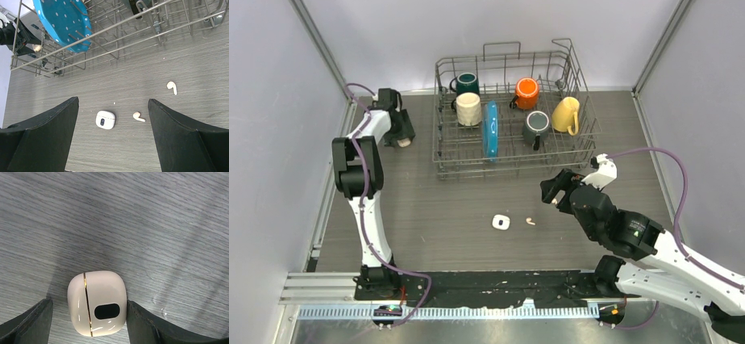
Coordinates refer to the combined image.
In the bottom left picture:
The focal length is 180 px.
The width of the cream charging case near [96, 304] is 1.7 inches.
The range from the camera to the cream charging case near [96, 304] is 5.0 inches.
